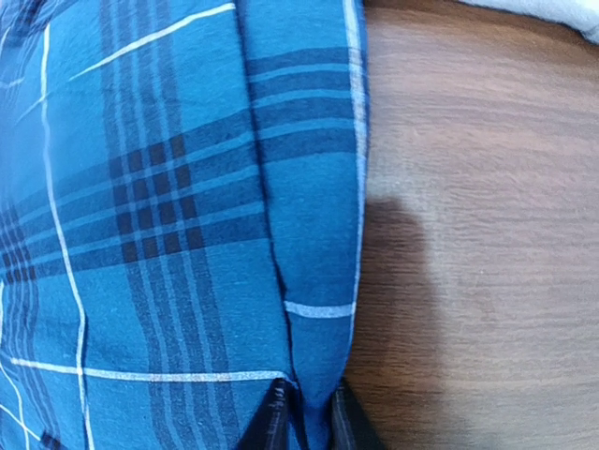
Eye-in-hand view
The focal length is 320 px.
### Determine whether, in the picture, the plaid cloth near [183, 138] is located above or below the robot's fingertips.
above

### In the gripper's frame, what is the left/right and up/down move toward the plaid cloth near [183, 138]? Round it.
left 4 centimeters, then up 7 centimeters

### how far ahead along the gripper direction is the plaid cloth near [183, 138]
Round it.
4 centimeters

